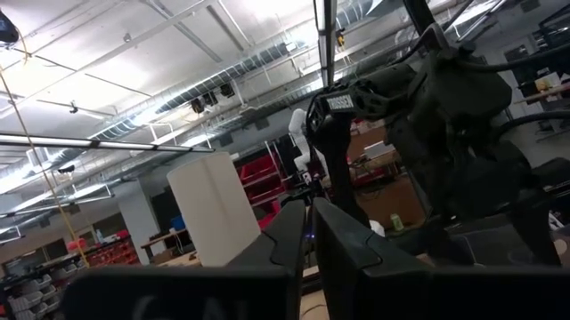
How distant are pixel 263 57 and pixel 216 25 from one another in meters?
0.826

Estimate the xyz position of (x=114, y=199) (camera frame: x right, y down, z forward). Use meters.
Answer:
(-3.036, 0.648, 5.038)

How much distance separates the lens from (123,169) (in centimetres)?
502.8

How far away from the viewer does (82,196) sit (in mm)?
4916

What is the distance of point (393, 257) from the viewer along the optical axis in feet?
0.208

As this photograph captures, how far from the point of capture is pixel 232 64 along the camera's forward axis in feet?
13.408

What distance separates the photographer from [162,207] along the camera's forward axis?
16.819ft

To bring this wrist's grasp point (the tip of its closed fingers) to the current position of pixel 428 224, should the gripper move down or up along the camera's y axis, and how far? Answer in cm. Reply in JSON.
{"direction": "down", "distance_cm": 4.7}

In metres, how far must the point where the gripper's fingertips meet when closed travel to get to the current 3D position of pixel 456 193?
0.236

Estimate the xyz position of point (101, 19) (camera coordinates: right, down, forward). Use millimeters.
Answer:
(-1810, -1402, 2777)

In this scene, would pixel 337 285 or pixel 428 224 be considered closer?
pixel 337 285

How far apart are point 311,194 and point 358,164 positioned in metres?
0.616

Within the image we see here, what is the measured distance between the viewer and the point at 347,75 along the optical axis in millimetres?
5158

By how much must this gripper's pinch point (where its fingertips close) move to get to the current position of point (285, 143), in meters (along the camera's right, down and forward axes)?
(-0.036, -0.334, 4.610)

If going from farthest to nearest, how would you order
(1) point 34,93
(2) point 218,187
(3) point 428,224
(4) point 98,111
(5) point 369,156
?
1. (4) point 98,111
2. (1) point 34,93
3. (5) point 369,156
4. (2) point 218,187
5. (3) point 428,224

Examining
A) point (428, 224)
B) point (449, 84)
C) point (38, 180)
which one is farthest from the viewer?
point (38, 180)

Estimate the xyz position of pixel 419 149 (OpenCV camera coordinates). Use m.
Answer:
(0.143, -0.014, 0.311)

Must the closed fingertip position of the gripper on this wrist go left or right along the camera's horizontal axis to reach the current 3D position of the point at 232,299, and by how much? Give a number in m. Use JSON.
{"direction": "left", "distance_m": 0.017}

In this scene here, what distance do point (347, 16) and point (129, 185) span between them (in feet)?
14.703

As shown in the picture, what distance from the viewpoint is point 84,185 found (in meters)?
4.949

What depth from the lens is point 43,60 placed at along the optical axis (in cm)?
295.8

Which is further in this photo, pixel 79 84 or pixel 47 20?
pixel 79 84

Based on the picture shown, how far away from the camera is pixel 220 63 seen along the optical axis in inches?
162.55

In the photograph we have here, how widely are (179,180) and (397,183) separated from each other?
2.115 meters

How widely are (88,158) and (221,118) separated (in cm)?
235.4

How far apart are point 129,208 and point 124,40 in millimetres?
3042
